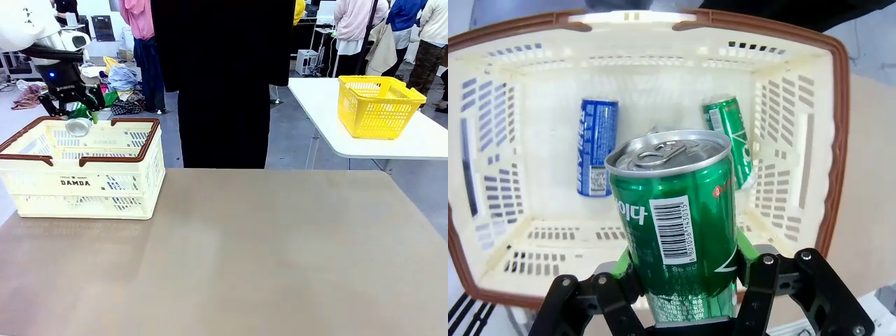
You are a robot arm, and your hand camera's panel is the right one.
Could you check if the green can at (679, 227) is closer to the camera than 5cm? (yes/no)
No.

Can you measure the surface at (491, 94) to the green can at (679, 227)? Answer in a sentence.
I get 29.8cm.

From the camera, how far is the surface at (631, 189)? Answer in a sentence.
The camera is 9.7cm from the surface at (631, 189).

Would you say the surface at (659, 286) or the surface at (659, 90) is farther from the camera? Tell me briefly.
The surface at (659, 90).

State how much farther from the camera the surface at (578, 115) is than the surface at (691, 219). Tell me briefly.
Around 25.8cm, I think.

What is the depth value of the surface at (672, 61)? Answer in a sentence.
I'd estimate 33.1cm.

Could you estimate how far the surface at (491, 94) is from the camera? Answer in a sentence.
That's 24.9cm.

